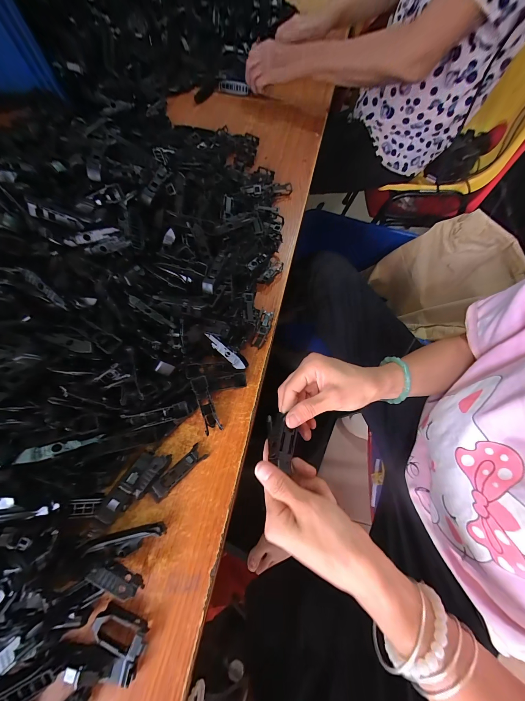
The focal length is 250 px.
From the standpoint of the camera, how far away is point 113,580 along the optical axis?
0.22m

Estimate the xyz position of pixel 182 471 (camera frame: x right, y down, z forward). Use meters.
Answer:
(-0.087, 0.131, 0.274)

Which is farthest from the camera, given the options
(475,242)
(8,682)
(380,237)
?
(380,237)

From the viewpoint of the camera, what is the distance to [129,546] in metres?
0.25

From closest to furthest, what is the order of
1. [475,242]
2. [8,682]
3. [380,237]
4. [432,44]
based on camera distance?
[8,682], [432,44], [475,242], [380,237]

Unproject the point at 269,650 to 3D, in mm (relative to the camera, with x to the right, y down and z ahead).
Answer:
(11, 483, 407)

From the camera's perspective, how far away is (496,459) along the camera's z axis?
0.21m

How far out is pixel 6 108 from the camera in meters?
0.58

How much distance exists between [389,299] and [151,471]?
964mm

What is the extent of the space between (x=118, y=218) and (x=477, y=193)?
1035 millimetres

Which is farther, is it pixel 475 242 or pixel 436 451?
pixel 475 242

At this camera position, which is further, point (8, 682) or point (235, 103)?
point (235, 103)

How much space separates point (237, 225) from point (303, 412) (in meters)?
0.28

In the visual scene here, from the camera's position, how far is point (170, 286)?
0.34m

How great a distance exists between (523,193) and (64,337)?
1.35 metres

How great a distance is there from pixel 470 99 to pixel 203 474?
1.00m

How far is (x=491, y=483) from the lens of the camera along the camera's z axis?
0.681 ft

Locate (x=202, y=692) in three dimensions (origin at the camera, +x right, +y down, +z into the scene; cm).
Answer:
(-7.1, 40.4, 29.8)

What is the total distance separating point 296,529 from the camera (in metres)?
0.20

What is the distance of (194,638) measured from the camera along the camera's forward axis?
227mm

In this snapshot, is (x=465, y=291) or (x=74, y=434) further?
(x=465, y=291)

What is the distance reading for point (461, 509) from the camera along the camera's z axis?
9.48 inches

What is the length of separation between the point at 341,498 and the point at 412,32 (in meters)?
1.08
